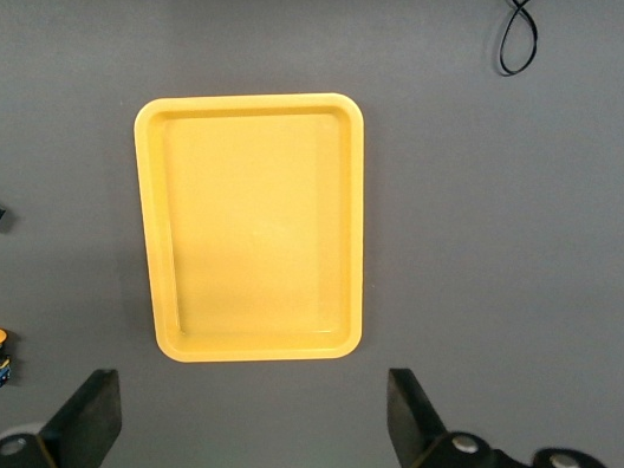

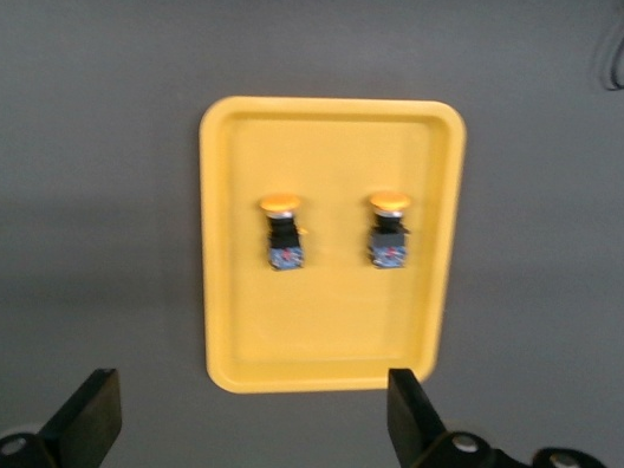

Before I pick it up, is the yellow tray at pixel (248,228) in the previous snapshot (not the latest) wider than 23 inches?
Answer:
no
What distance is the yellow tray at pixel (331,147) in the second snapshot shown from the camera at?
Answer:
It's 19.2 inches away.
